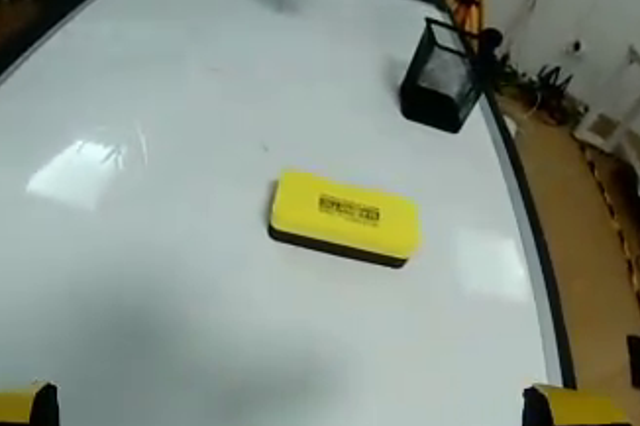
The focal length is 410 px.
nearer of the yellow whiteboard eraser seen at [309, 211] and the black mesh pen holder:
yellow whiteboard eraser
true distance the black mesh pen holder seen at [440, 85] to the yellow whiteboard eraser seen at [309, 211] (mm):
227
